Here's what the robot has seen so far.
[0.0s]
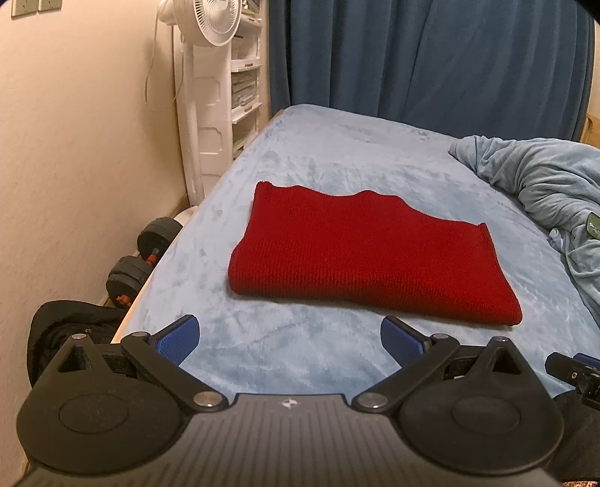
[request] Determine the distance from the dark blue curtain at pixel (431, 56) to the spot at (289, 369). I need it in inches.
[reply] approximately 61.3in
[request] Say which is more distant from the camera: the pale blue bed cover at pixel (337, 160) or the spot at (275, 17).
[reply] the spot at (275, 17)
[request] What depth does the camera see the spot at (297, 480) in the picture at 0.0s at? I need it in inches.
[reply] approximately 1.5in
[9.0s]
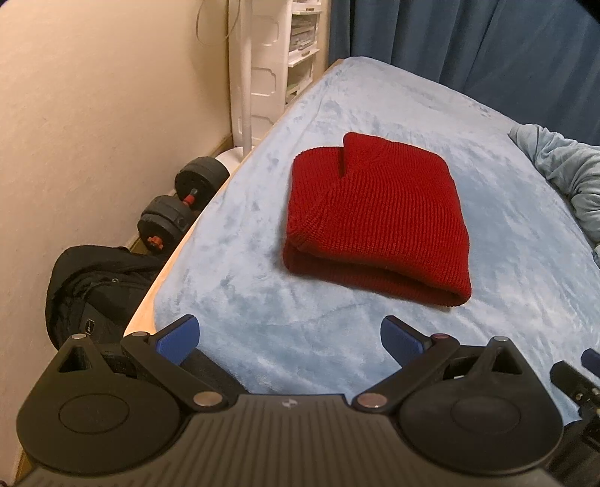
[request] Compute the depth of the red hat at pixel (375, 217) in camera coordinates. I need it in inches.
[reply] approximately 12.6in
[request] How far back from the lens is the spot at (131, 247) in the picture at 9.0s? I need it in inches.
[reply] approximately 32.1in
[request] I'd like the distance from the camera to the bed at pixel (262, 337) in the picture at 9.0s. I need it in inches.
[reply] approximately 11.2in
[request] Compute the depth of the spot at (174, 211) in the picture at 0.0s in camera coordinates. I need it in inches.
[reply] approximately 48.7in
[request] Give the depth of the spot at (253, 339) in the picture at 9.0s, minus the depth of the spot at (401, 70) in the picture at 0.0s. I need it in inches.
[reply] -35.1in
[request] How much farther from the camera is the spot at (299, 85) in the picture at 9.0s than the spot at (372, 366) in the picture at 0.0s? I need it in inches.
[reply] 35.1in
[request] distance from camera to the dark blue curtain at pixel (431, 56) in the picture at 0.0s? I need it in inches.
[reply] approximately 41.9in
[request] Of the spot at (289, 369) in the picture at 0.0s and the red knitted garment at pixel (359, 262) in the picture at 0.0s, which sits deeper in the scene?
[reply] the red knitted garment at pixel (359, 262) in the picture at 0.0s
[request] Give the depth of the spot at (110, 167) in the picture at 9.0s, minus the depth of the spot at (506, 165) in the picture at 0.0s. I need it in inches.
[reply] -5.1in
